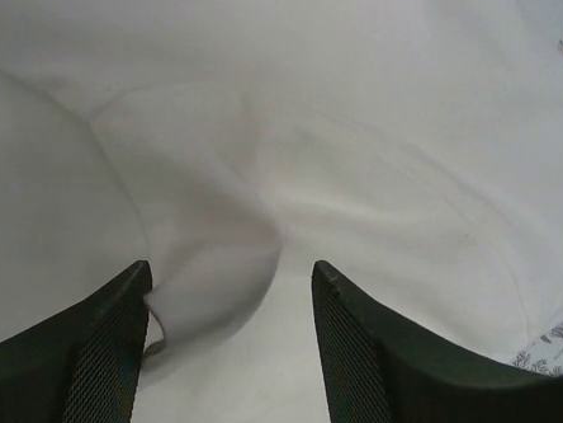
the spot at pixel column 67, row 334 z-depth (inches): 3.4
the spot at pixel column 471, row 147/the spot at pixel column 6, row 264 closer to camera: spot at pixel column 6, row 264
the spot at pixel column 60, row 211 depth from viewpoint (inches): 5.9
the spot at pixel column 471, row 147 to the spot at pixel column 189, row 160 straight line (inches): 4.4
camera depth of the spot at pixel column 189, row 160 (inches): 6.2
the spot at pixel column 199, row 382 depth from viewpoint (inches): 7.7
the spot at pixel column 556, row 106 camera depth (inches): 8.1
